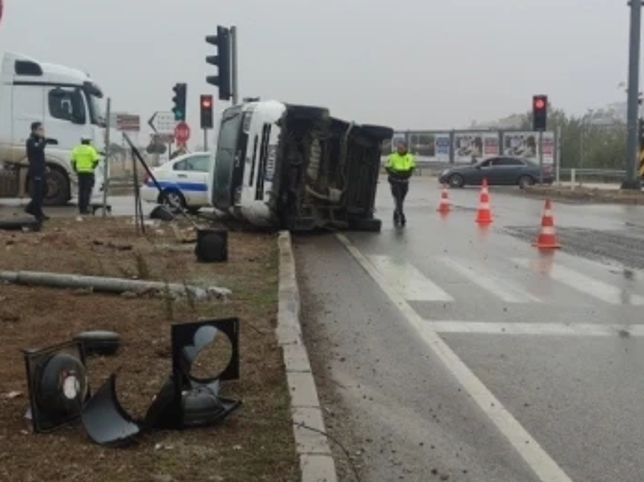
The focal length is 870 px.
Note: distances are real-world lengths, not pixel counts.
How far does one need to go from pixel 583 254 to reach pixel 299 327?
7257 millimetres

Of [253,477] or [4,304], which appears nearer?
[253,477]

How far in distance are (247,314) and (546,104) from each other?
28486 millimetres

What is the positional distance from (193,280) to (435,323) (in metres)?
2.54

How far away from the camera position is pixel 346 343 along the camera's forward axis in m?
6.94

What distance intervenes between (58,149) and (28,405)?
675 inches

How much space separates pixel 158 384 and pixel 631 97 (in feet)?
88.3

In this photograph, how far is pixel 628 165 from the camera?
3073cm

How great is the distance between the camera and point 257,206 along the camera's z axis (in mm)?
14346

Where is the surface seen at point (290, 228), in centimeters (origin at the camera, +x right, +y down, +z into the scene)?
(-55, -21, 1493)

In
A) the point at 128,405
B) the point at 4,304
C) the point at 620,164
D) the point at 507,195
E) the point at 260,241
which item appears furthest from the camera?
the point at 620,164

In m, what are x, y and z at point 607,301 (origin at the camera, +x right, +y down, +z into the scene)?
(2.92, 0.61, 9.13)

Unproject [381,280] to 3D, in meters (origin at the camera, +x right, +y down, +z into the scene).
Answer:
(0.69, 0.46, 10.27)

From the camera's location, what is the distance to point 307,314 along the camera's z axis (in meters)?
8.13

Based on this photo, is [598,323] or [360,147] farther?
[360,147]

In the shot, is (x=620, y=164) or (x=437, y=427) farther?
(x=620, y=164)

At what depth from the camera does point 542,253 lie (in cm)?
1315

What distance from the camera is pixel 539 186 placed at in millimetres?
39432

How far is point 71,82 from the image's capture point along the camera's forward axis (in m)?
20.7

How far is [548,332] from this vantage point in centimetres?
753

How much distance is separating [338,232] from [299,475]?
1237cm

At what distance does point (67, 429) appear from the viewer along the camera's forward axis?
4.22 metres

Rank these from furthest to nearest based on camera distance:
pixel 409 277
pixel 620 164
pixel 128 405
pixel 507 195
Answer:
pixel 620 164 → pixel 507 195 → pixel 409 277 → pixel 128 405
